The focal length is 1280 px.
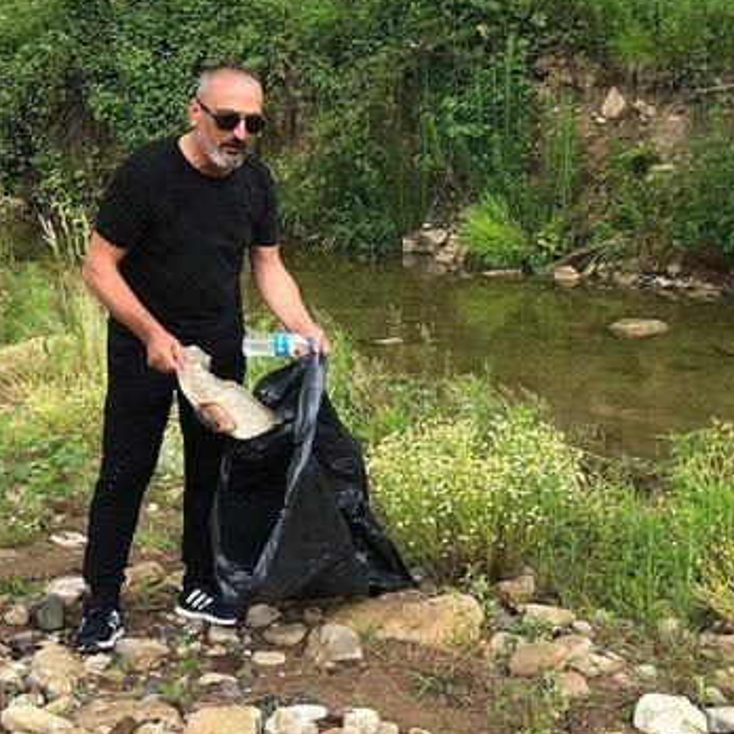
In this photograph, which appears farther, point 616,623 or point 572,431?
point 572,431

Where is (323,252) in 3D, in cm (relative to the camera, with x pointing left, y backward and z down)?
(50, -1471, -131)

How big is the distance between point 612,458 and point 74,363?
10.2 feet

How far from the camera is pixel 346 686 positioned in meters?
4.05

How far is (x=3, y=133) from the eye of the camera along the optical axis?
18.4m

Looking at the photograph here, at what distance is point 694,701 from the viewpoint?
13.1 ft

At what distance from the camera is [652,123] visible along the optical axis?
13.6 metres

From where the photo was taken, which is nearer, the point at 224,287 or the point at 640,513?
the point at 224,287

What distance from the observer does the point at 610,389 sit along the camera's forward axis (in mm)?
9106

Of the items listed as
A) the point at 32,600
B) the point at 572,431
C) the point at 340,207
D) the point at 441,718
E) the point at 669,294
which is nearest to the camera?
the point at 441,718

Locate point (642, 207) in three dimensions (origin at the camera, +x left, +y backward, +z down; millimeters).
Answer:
(-2757, -12925, -1592)

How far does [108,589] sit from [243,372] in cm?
88

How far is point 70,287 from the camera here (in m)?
9.48

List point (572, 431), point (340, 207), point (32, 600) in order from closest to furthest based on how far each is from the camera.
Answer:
point (32, 600) < point (572, 431) < point (340, 207)

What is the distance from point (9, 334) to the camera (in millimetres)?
9038

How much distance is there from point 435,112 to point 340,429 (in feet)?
34.8

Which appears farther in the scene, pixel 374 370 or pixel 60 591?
pixel 374 370

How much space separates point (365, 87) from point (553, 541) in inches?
409

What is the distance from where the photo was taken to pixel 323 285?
12.9 meters

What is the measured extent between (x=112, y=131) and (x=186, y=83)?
145 centimetres

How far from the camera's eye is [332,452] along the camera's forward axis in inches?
175

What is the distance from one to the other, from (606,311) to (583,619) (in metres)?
7.22

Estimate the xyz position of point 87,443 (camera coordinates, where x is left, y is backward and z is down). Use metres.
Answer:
(1.37, -6.24, 0.38)
